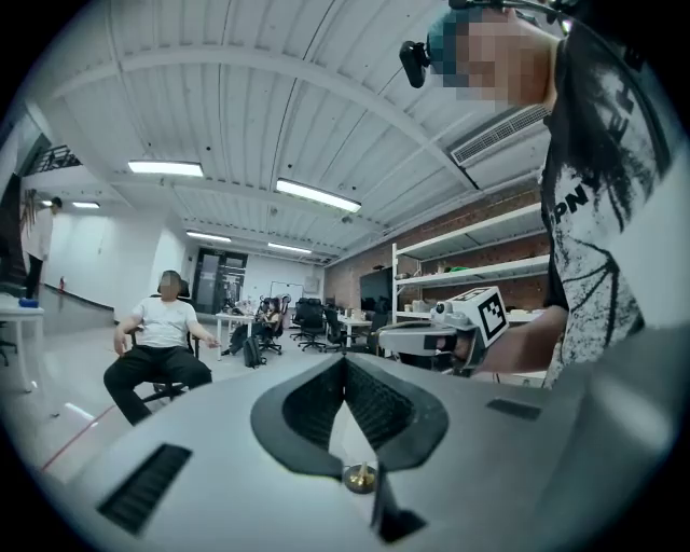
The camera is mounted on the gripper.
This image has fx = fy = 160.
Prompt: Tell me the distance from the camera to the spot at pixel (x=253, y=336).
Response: 8.3 ft, roughly.

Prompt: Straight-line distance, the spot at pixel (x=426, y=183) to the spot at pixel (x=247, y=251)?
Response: ~16.9 ft

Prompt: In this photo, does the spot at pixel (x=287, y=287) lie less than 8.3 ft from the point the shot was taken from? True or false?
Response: false

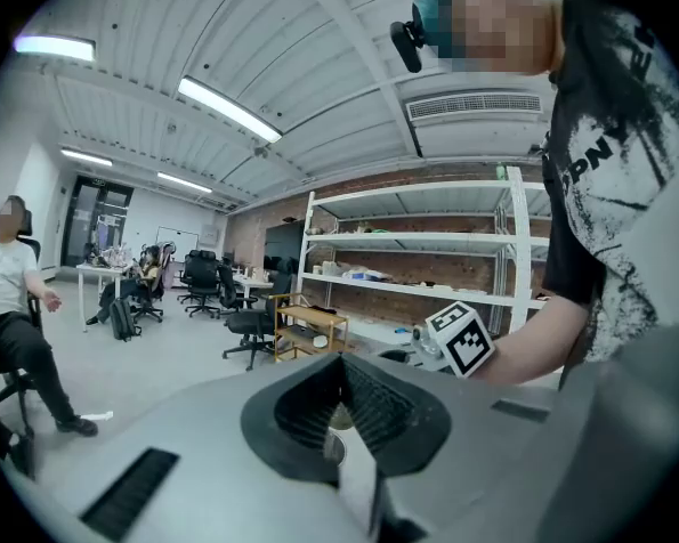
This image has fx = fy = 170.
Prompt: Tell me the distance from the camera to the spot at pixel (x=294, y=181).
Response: 10.5 ft, roughly.

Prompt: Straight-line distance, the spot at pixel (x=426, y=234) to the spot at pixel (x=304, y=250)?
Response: ~4.2 ft

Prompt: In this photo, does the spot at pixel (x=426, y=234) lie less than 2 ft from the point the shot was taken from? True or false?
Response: false

